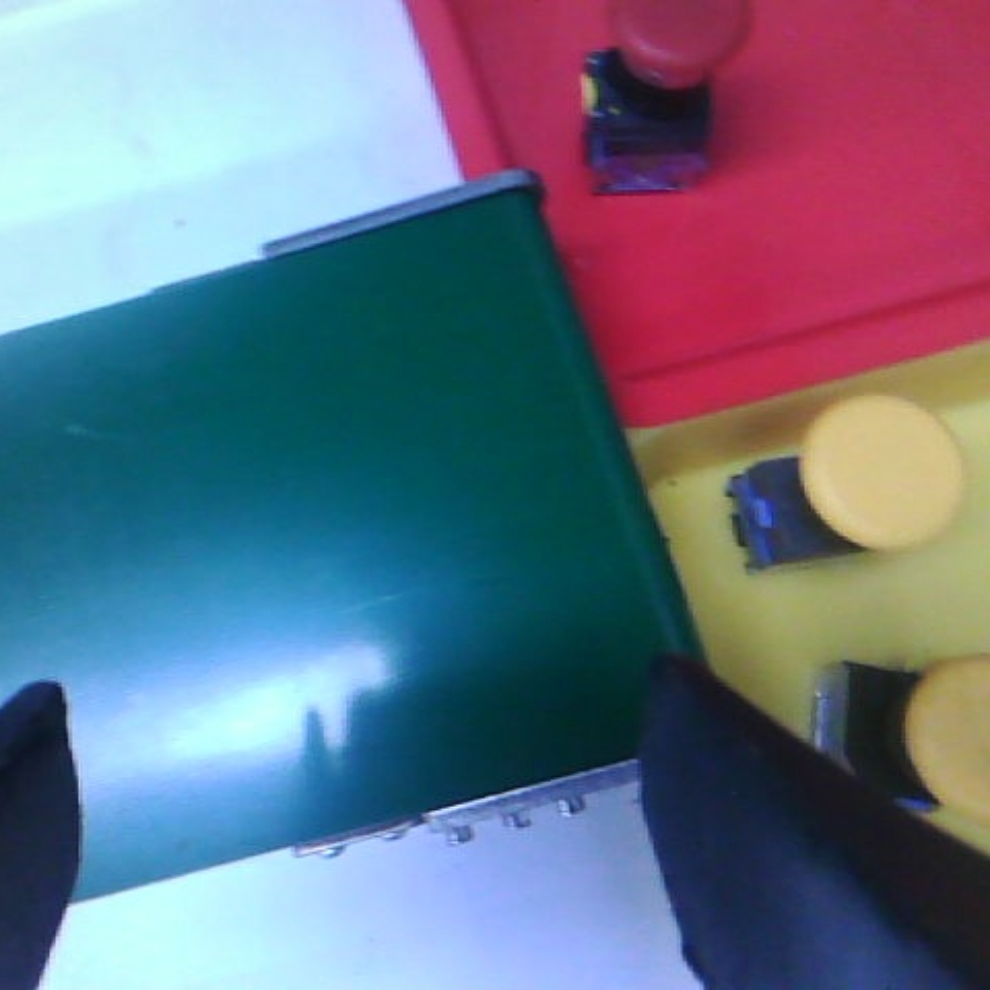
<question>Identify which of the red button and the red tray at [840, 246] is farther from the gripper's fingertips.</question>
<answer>the red tray</answer>
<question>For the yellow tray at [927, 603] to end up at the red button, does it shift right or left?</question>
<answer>left</answer>
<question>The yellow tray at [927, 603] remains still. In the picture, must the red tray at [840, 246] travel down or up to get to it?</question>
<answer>down</answer>
